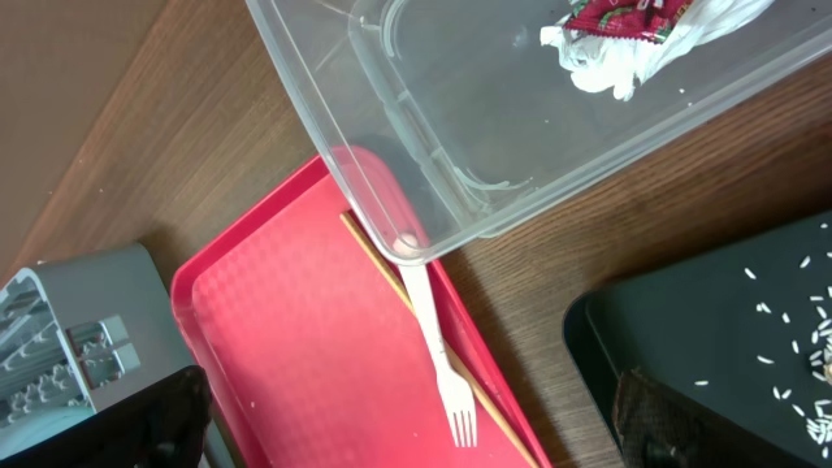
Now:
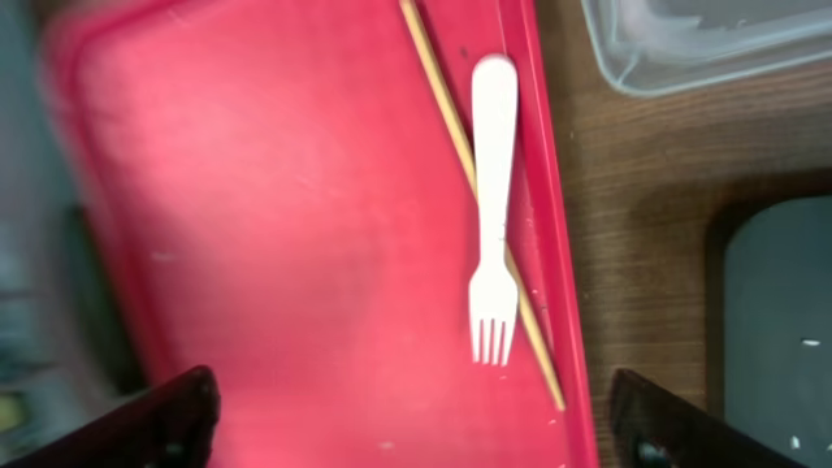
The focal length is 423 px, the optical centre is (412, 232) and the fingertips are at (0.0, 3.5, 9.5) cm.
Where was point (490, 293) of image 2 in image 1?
[452, 391]
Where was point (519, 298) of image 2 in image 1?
[473, 391]
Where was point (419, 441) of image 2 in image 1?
out of view
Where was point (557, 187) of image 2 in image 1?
[463, 309]
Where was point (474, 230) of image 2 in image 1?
[426, 348]
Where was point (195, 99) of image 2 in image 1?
[248, 296]
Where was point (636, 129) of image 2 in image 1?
[507, 253]
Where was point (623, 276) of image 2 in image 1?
[543, 357]
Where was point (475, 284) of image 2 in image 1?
[440, 387]
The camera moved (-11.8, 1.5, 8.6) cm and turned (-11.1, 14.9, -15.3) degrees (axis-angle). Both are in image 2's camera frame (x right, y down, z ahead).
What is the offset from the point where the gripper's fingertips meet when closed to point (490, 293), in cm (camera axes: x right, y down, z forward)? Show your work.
Match in image 1: (452, 391)
Lens distortion: small
Corrected for the turn = (452, 391) rotated by (11.1, -14.9, 15.3) degrees = (311, 296)
Disparity in x = 311 - 490 = -179 px
Pixels from centre = 311 - 412 = -101 px
Depth = (focal length * move right - pixels from centre * move ahead) / disparity = (423 * (-11.8) - (-101) * 8.6) / (-179) = (-4991.4 - (-868.6)) / (-179) = -4122.8 / (-179) = 23.0 cm
Right of the camera = (x - centre x) * depth / focal length = (490 - 412) * 23.0 / 423 = 4.2 cm
Down from the camera = (y - centre y) * depth / focal length = (293 - 232) * 23.0 / 423 = 3.3 cm
Offset = (right, down, depth) - fingertips = (4.2, 3.3, 23.0) - (0.0, 3.5, 9.5) = (4.2, -0.2, 13.5) cm
If I closed now, would that point be between the fingertips? no
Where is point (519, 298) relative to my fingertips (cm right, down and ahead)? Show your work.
Match in image 1: (473, 391)
Lens distortion: small
Corrected for the turn = (473, 391) rotated by (11.1, -14.9, 15.3) degrees = (331, 300)
Disparity in x = 331 - 519 = -188 px
Pixels from centre = 331 - 412 = -81 px
Depth = (focal length * move right - pixels from centre * move ahead) / disparity = (423 * (-11.8) - (-81) * 8.6) / (-188) = (-4991.4 - (-696.6)) / (-188) = -4294.8 / (-188) = 22.8 cm
Right of the camera = (x - centre x) * depth / focal length = (519 - 412) * 22.8 / 423 = 5.8 cm
Down from the camera = (y - centre y) * depth / focal length = (298 - 232) * 22.8 / 423 = 3.6 cm
Offset = (right, down, depth) - fingertips = (5.8, 3.6, 22.8) - (0.0, 3.5, 9.5) = (5.8, 0.1, 13.3) cm
If I closed now, would that point be between the fingertips? no
